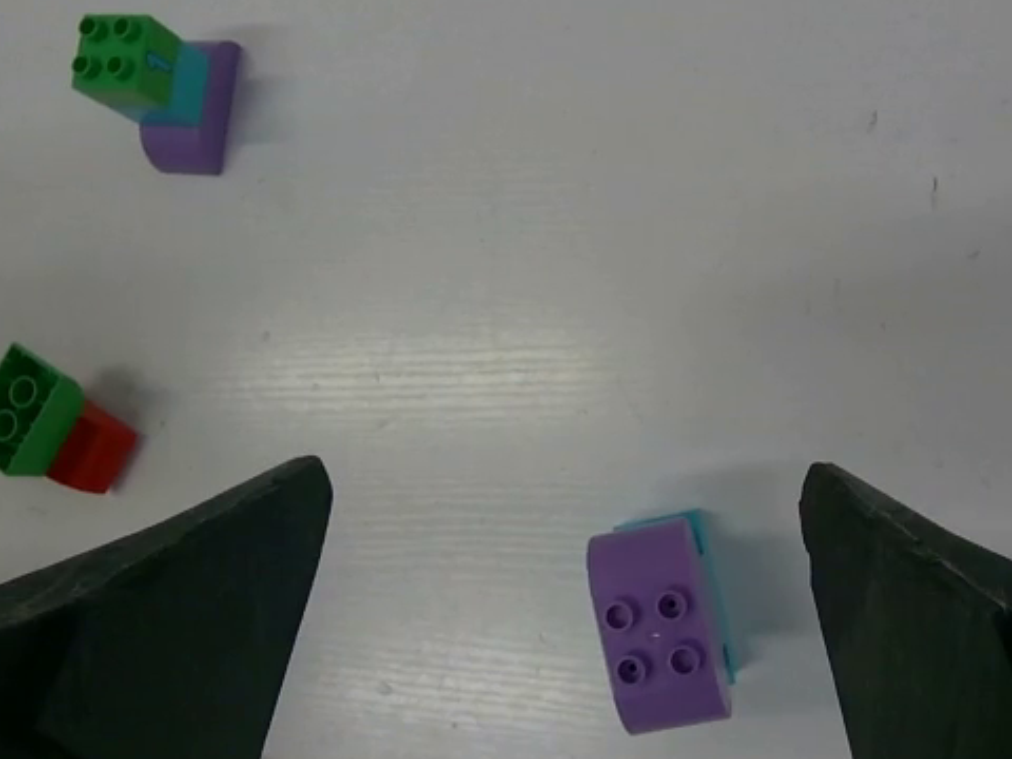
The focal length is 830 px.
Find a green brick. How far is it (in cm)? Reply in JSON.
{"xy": [28, 410], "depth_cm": 34.2}
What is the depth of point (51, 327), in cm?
38.8
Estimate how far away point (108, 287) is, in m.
0.384
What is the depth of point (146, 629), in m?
0.092
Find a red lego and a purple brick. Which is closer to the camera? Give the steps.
Red lego: pixel (93, 456), depth ≈ 35.7 cm
Purple brick: pixel (646, 572), depth ≈ 24.8 cm
Depths: 24.8 < 35.7
Closer: purple brick
